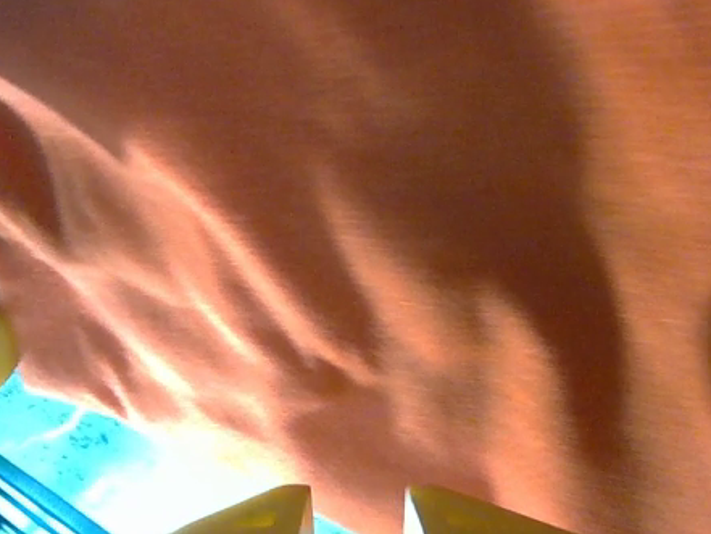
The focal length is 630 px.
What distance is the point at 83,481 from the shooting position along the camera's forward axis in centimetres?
28.2

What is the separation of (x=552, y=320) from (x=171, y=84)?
79mm

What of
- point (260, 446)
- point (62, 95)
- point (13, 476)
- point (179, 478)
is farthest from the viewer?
point (13, 476)

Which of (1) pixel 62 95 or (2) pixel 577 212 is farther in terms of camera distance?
(1) pixel 62 95

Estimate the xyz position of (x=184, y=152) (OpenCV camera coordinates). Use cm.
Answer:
(-3.2, -2.1, 11.7)

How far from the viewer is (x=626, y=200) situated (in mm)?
88

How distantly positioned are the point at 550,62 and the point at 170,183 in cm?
7.3

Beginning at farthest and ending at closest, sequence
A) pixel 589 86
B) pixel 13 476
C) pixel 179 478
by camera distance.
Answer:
pixel 13 476, pixel 179 478, pixel 589 86

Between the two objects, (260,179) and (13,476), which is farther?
(13,476)

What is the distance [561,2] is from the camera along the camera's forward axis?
84mm

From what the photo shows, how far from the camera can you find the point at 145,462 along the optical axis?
23.8 cm

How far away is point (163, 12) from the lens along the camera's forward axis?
0.370 feet

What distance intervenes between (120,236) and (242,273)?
39 millimetres

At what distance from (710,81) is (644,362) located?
0.042 metres

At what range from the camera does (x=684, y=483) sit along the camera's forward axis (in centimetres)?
10.1

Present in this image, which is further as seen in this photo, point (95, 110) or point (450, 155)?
point (95, 110)

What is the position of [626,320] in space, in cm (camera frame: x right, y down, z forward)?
(4.2, 0.8, 9.7)

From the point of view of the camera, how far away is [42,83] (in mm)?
131

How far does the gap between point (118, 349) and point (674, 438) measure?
0.437ft

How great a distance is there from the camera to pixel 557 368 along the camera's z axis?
10.7 centimetres

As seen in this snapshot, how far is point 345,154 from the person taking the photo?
10.5 cm

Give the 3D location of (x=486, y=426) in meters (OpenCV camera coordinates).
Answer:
(0.024, 0.030, 0.116)
